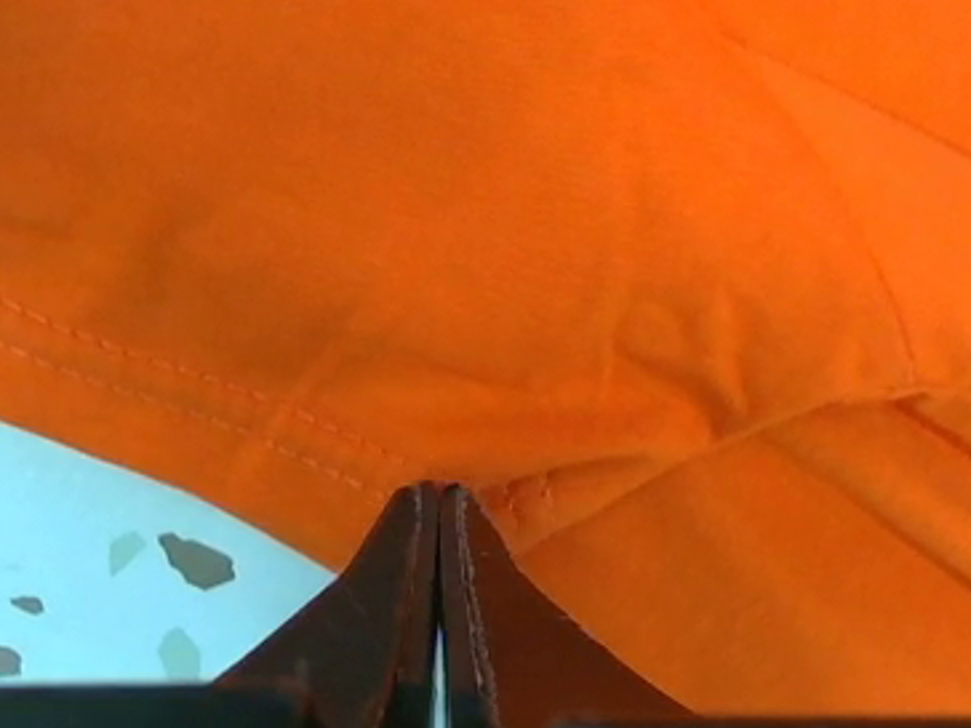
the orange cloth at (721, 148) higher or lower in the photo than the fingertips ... higher
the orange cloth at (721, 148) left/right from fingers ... right by 0.037 m
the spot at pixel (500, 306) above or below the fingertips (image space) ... above
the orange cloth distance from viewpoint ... 0.137 m
